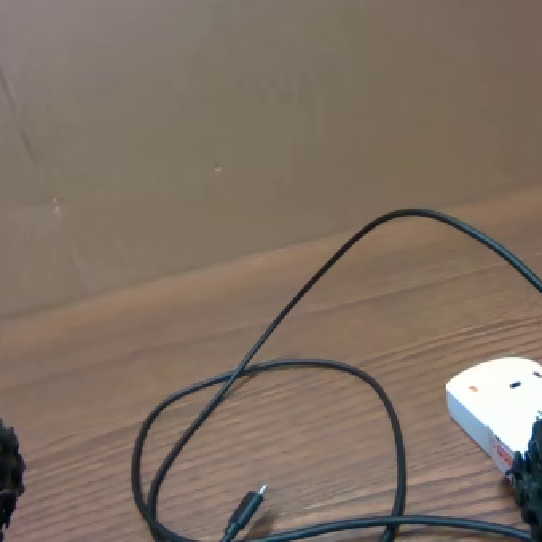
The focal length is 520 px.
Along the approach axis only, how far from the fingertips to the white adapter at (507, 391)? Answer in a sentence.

The white adapter at (507, 391) lies ahead of the gripper tips, along the gripper axis, by 7.0 inches.

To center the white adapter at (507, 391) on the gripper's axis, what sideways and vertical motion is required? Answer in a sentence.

In gripper coordinates, pointing the fingers straight at the white adapter at (507, 391) calls for a shift of 5.4 inches right and 5.3 inches down.

